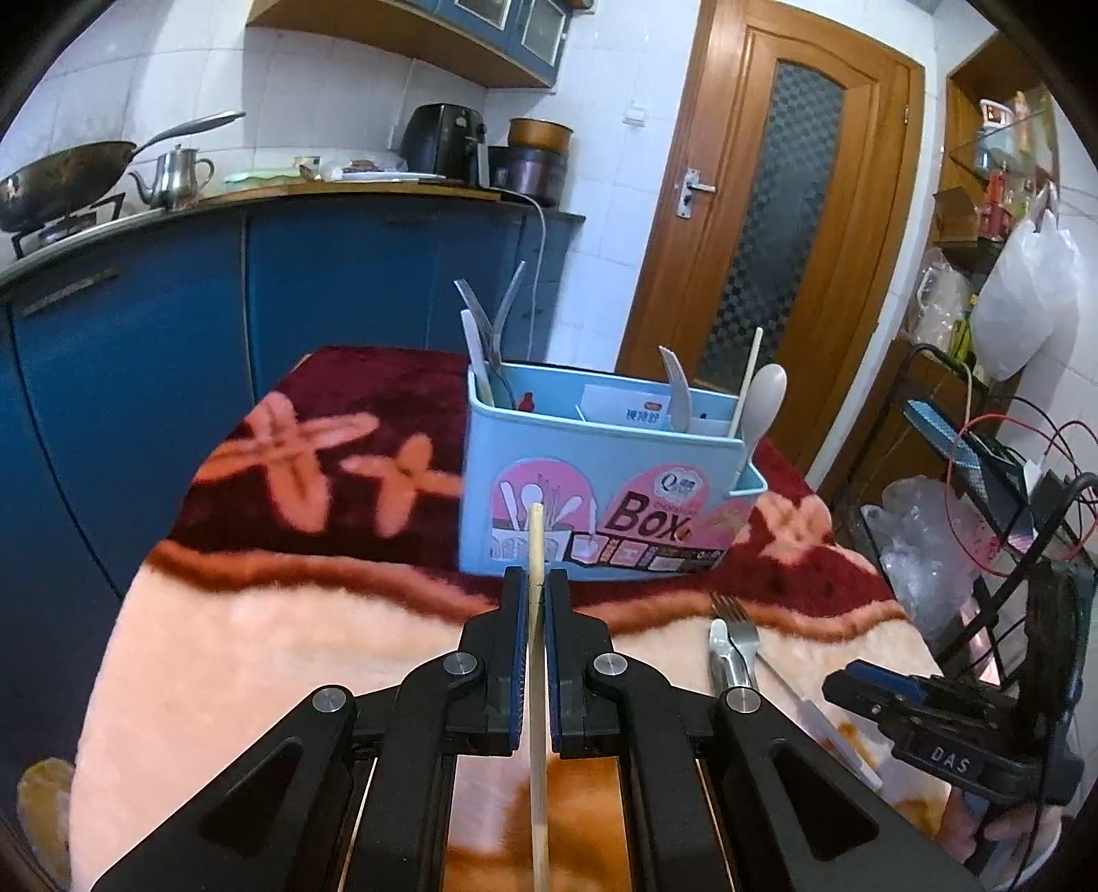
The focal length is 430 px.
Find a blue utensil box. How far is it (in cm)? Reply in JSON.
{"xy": [638, 503], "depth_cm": 22.1}
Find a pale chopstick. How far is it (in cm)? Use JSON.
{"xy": [753, 360], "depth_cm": 26.0}
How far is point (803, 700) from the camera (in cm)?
19.2
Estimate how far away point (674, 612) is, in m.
0.24
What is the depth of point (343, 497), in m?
0.27
